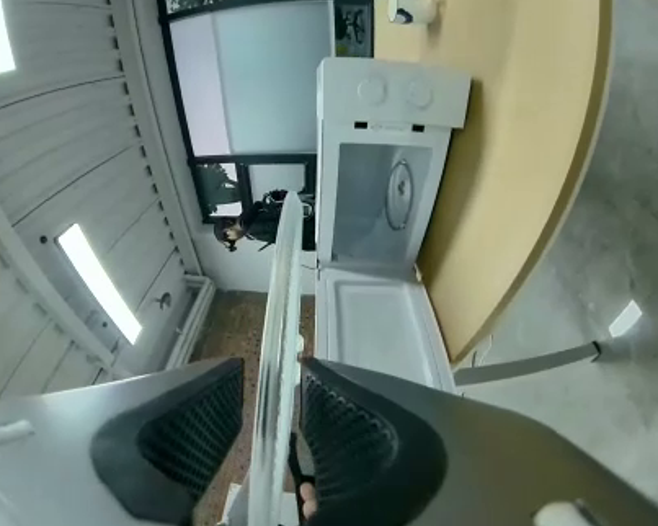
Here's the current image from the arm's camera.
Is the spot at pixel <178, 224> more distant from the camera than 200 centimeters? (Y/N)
Y
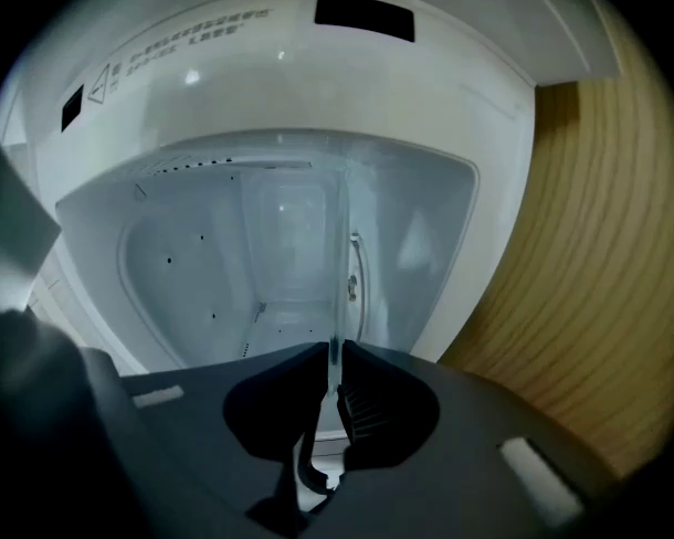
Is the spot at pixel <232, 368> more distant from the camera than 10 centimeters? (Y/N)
N
